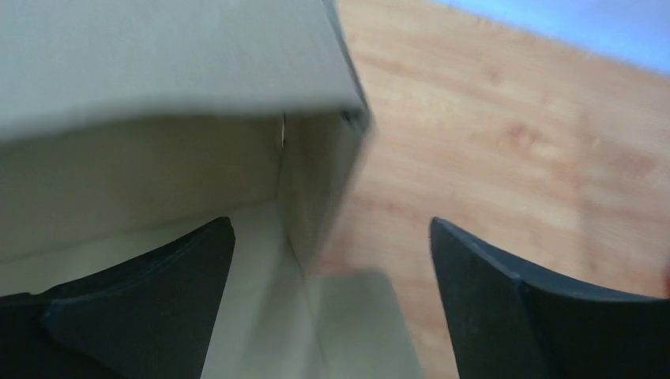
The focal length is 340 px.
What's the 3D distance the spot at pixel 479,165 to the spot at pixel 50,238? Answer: 314 millimetres.
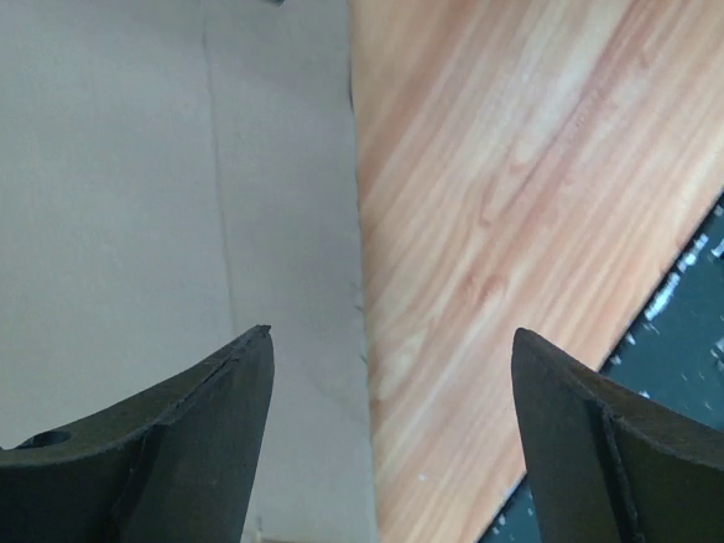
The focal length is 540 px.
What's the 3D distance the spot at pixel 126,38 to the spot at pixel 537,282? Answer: 192 millimetres.
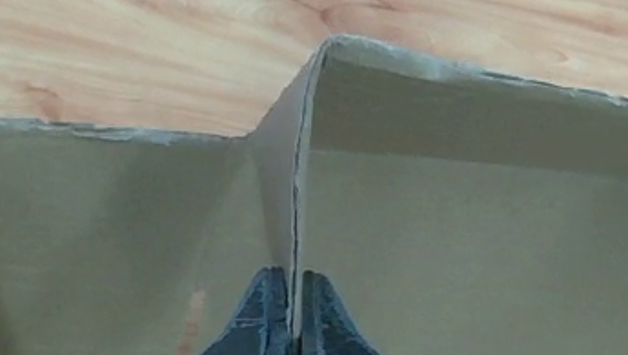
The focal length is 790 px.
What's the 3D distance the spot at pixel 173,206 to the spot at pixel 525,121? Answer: 82 millimetres.
